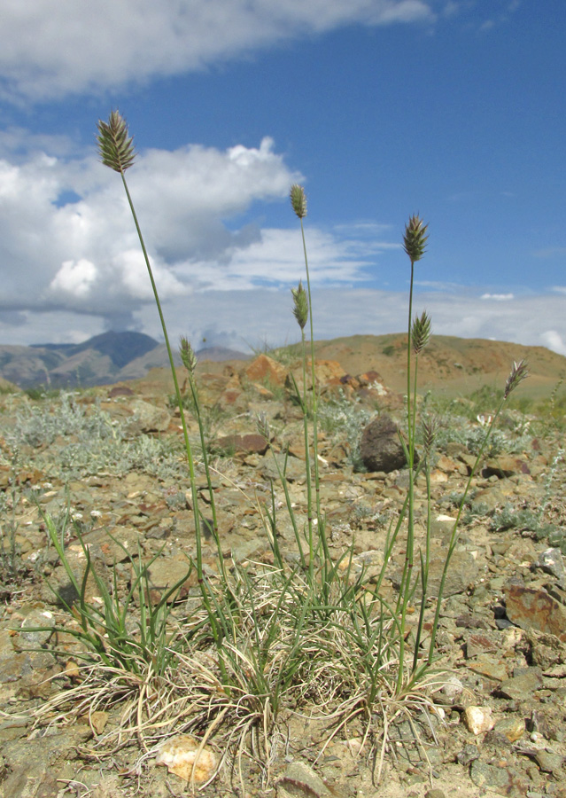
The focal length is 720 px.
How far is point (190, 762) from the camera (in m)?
0.384
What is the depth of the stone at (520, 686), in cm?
43.1
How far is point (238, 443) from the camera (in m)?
0.958
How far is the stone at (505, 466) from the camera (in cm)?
84.4
